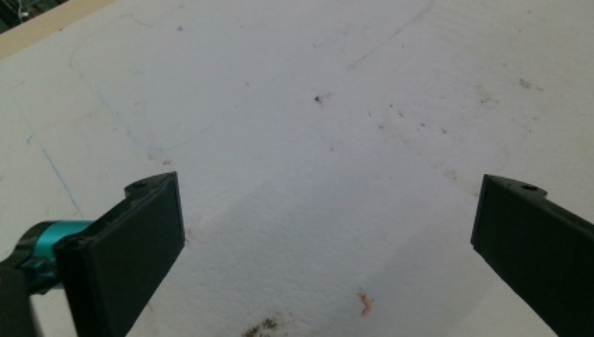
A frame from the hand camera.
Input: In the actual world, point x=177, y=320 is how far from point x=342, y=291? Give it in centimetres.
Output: ~8.8 cm
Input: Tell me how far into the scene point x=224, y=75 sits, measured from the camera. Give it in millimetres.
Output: ~243 mm
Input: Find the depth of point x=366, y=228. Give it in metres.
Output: ~0.174 m
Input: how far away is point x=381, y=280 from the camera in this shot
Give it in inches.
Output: ~6.3 in
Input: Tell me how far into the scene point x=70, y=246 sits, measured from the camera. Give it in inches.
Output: ~2.2 in
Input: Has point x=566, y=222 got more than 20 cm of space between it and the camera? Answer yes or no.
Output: No
